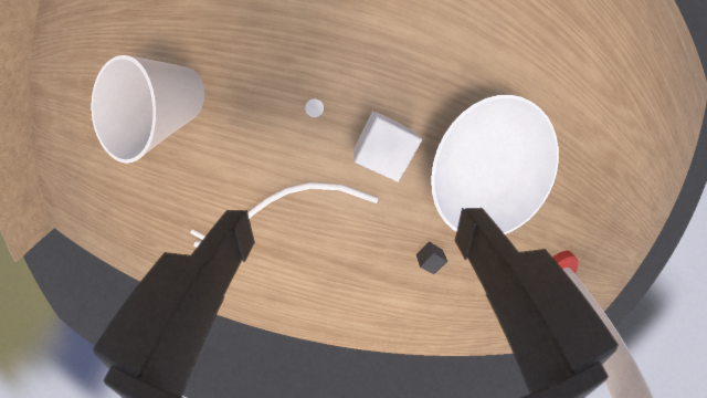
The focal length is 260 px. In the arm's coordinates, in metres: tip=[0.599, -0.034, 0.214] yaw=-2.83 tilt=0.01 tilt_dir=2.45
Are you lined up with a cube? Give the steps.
Cube: at (386, 146)
Spot straight below the gripper: (352, 141)
Error right in the image ≈ 0.027 m
Error up in the image ≈ 0.006 m
Image right, in the arm's axes = (cos(yaw), sin(yaw)) = (cos(-2.83), sin(-2.83)) = (-0.952, -0.307)
Image up, in the arm's axes = (-sin(yaw), cos(yaw)) = (0.307, -0.952)
Move = error right * image right + error up * image up = 0.027 * (-0.952, -0.307) + 0.006 * (0.307, -0.952) = (-0.024, -0.014) m
New position = tip + move = (0.599, -0.034) + (-0.024, -0.014) = (0.575, -0.048) m
Length of the move = sqrt((-0.024)^2 + (-0.014)^2) = 0.028 m
Lined up (within 0.02 m)? 0.028 >= 0.02, so no
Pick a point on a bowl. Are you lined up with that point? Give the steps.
Bowl: at (496, 161)
Spot straight below the gripper: (352, 141)
Error right in the image ≈ 0.160 m
Error up in the image ≈ -0.017 m
Image right, in the arm's axes = (cos(yaw), sin(yaw)) = (cos(-2.83), sin(-2.83)) = (-0.952, -0.307)
Image up, in the arm's axes = (-sin(yaw), cos(yaw)) = (0.307, -0.952)
Move = error right * image right + error up * image up = 0.160 * (-0.952, -0.307) + (-0.017) * (0.307, -0.952) = (-0.158, -0.033) m
New position = tip + move = (0.599, -0.034) + (-0.158, -0.033) = (0.441, -0.067) m
Length of the move = sqrt((-0.158)^2 + (-0.033)^2) = 0.161 m
Lined up (within 0.02 m)? 0.161 >= 0.02, so no
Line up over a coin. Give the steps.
Coin: at (314, 107)
Spot straight below the gripper: (352, 141)
Error right in the image ≈ -0.037 m
Error up in the image ≈ 0.035 m
Image right, in the arm's axes = (cos(yaw), sin(yaw)) = (cos(-2.83), sin(-2.83)) = (-0.952, -0.307)
Image up, in the arm's axes = (-sin(yaw), cos(yaw)) = (0.307, -0.952)
Move = error right * image right + error up * image up = -0.037 * (-0.952, -0.307) + 0.035 * (0.307, -0.952) = (0.046, -0.022) m
New position = tip + move = (0.599, -0.034) + (0.046, -0.022) = (0.645, -0.056) m
Length of the move = sqrt(0.046^2 + (-0.022)^2) = 0.051 m
Lined up before moving (within 0.02 m)? 0.051 >= 0.02, so no
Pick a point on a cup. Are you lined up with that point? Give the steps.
Cup: at (133, 104)
Spot straight below the gripper: (352, 141)
Error right in the image ≈ -0.220 m
Error up in the image ≈ 0.067 m
Image right, in the arm's axes = (cos(yaw), sin(yaw)) = (cos(-2.83), sin(-2.83)) = (-0.952, -0.307)
Image up, in the arm's axes = (-sin(yaw), cos(yaw)) = (0.307, -0.952)
Move = error right * image right + error up * image up = -0.220 * (-0.952, -0.307) + 0.067 * (0.307, -0.952) = (0.230, 0.004) m
New position = tip + move = (0.599, -0.034) + (0.230, 0.004) = (0.829, -0.030) m
Length of the move = sqrt(0.230^2 + 0.004^2) = 0.230 m
Lined up (within 0.02 m)? 0.230 >= 0.02, so no
